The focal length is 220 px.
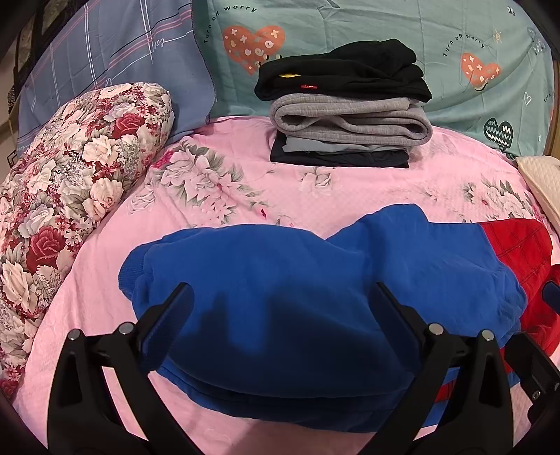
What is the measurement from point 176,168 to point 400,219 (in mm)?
372

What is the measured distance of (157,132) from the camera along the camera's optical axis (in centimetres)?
37.7

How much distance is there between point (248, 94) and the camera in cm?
48.2

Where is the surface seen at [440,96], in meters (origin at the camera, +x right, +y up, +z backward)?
(0.390, 0.308, -0.348)

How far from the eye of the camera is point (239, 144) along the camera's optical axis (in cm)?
37.4

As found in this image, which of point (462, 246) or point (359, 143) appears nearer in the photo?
point (462, 246)

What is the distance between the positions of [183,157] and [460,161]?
56.9cm

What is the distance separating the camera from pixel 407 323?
6.9 cm

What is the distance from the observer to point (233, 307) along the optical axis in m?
0.141

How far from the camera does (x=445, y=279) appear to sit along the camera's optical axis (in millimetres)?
161

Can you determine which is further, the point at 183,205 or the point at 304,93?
the point at 183,205

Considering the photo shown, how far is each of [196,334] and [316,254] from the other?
4.55 inches

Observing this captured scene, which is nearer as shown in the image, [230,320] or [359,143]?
[230,320]

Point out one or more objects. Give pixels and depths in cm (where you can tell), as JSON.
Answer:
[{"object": "pink floral bedspread", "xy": [244, 168], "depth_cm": 31.9}, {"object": "pillows", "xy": [350, 25]}]

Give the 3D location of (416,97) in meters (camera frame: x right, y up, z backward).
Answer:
(0.211, 0.194, -0.243)

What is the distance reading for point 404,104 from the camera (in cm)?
24.6

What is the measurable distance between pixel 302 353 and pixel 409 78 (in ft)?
1.195

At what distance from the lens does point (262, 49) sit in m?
0.367
